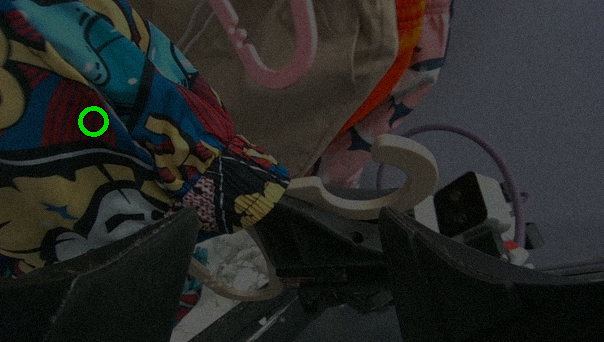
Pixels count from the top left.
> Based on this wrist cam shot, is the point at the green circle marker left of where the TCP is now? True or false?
True
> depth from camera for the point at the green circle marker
That's 12.7 cm.
